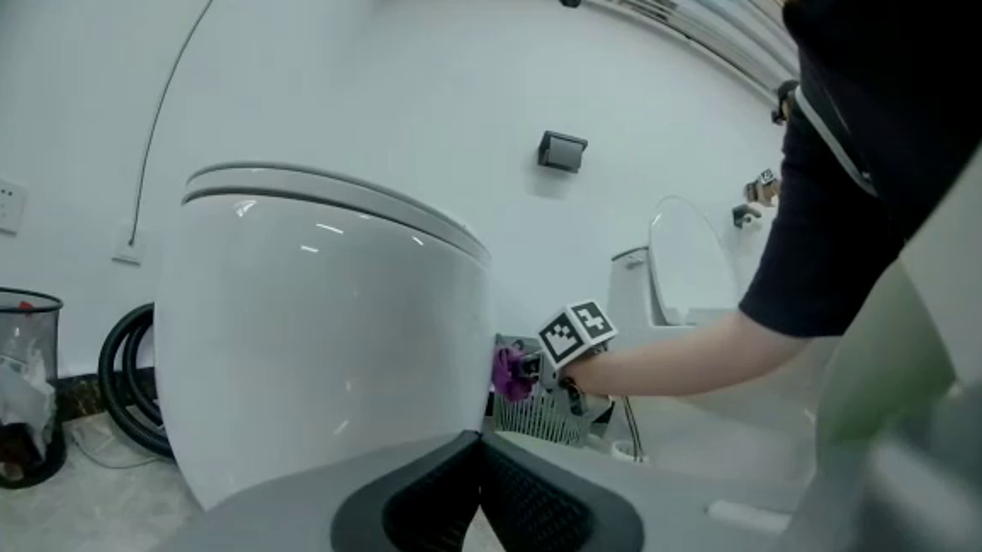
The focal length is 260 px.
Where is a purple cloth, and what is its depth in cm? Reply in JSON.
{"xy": [515, 389], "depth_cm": 45.2}
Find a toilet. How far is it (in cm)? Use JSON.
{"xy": [670, 286], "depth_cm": 58.1}
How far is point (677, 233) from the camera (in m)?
0.636
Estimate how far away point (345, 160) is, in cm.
91.9
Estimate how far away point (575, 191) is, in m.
0.942
